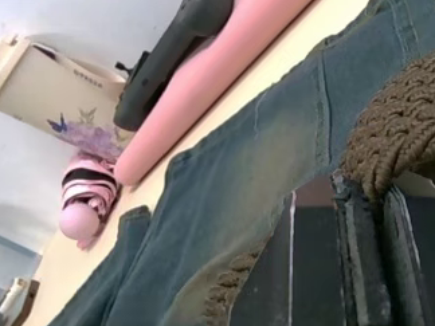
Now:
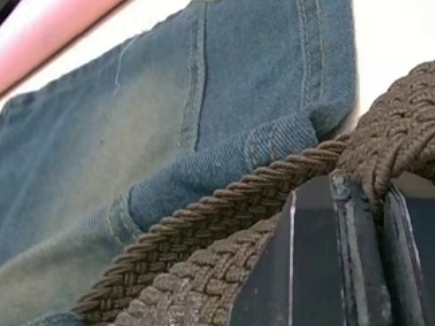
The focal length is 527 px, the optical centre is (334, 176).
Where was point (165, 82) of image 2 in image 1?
[297, 120]
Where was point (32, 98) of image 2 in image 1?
[189, 154]
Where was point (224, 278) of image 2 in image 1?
hidden
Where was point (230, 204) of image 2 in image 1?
hidden
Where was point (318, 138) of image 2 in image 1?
hidden
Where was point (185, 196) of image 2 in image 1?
hidden
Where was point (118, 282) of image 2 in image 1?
hidden
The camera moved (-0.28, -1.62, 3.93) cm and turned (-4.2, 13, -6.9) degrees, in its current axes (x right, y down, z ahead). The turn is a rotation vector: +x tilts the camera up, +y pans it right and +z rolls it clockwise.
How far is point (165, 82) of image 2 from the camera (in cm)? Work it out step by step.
Same point in image 1: (297, 120)
Lens distortion: small
With the camera's turn undone = (297, 120) rotated by (4.2, -13, 6.9) degrees = (182, 66)
Shift in x = 182 - 165 = 17 px
Pixels from centre = 182 - 334 = -152 px
Depth = (focal length * move right - pixels from centre * move ahead) / shift = (527 * (-0.28) - (-152) * 3.93) / 17 = (-147.56 - (-597.36)) / 17 = 449.8 / 17 = 26.5 cm
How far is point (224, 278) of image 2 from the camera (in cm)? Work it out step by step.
Same point in image 1: hidden, so can't triangulate
Depth by eye ≈ 9.9 cm
